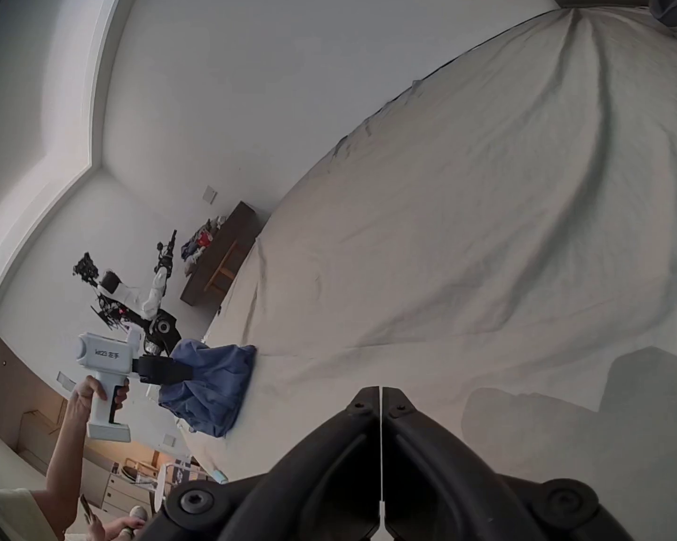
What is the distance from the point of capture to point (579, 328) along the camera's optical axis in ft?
0.361

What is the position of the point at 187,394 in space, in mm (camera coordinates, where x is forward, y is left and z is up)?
(423, 293, -226)

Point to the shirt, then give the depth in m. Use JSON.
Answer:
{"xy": [211, 384], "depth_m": 0.452}

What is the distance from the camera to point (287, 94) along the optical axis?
1252 millimetres

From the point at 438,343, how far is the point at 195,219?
2585 millimetres

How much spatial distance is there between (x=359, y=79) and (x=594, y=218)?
1337 mm

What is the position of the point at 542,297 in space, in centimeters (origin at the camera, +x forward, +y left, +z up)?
(14.2, -13.5, -1.8)

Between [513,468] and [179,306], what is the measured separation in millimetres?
2747

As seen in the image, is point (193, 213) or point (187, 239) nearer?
point (193, 213)

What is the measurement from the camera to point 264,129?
1.454 metres

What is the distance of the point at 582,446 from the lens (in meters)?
0.074

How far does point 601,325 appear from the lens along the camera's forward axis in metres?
0.098

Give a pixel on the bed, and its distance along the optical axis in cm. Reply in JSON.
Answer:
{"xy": [542, 218], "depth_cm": 17.2}

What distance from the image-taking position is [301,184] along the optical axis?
1488mm

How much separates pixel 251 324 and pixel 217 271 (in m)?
1.204

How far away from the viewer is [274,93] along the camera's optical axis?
1.259 metres

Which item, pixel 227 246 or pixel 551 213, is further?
pixel 227 246

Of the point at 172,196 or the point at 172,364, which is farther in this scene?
the point at 172,196

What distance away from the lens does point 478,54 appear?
0.660m
